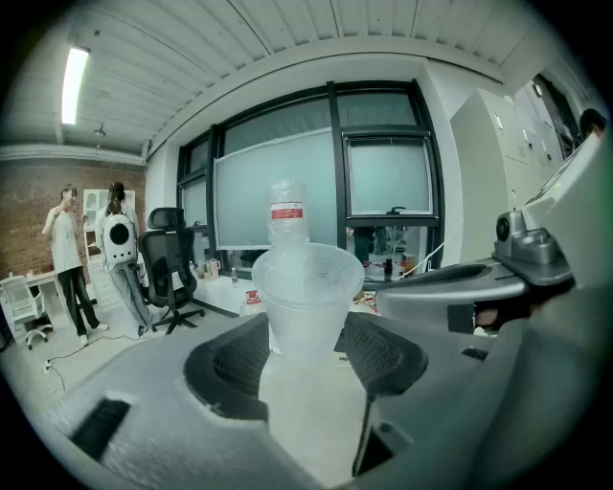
Camera-to-pixel (x=207, y=245) range? Reply in plain English.
Answer:
The camera's distance to pixel (x=207, y=245) comes out to 1.97 m.
Find the depth of pixel (x=357, y=228). Reply in plain English.
Answer:
Relative to the camera, pixel (x=357, y=228) sits at a depth of 1.41 m.
So how far away from us is pixel (x=271, y=147) in this picture? Reply in plain English.
Answer:
The estimated depth of pixel (x=271, y=147) from the camera is 1.42 m.
